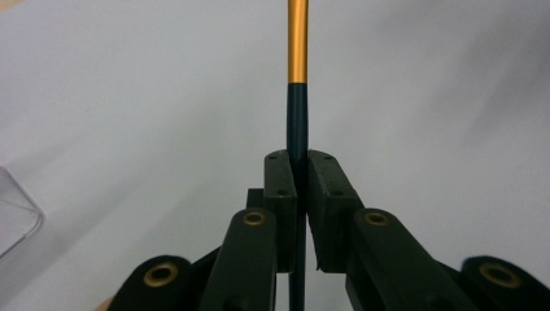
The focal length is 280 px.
Input: Compute the depth of the surface at column 271, row 33 in camera coordinates. In centimetres, please.
Output: 24.5 cm
Input: In the actual world, the surface at column 275, row 52 is how far from the black-and-orange pen at column 297, row 97? In centimetres, please.
Output: 15.9 cm
Input: Which one is deeper in the image, the surface at column 332, row 105 or the black-and-orange pen at column 297, row 97?
Output: The surface at column 332, row 105
Input: Distance of the surface at column 214, row 51 from the lens? In centimetres, please.
Output: 23.4 cm
Input: So which is further, the surface at column 518, row 215 or the surface at column 275, row 52?
Output: The surface at column 275, row 52
Input: The surface at column 188, row 16 — depth? In centimetres, please.
Output: 25.4 cm
Input: In this image, is the surface at column 489, row 34 over 20 cm away from the camera? Yes or no?
Output: Yes
